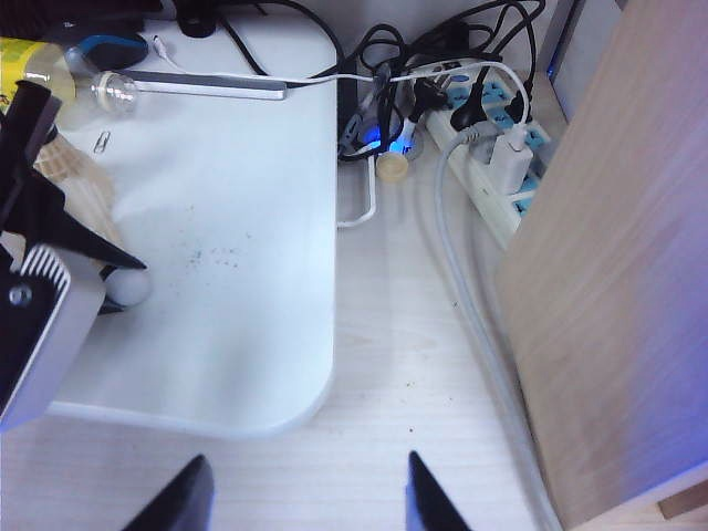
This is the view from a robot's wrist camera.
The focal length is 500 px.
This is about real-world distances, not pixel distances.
The Euclidean distance from point (79,460) to point (568,19) measures sixty-four centimetres.
From the lens, point (568,19) is about fifty-eight centimetres away.
Measured in 3D, the distance from point (413,189) to point (486,499) is twenty-eight centimetres.
Measured from the camera, the farther of point (585,225) and point (524,145) is point (524,145).
The estimated depth of point (79,460) from the camera is thirty-two centimetres.
From the camera's viewpoint, the farther of point (616,157) and point (413,189) is point (413,189).
The Euclidean distance from point (585,225) to point (524,145) measures sixteen centimetres.
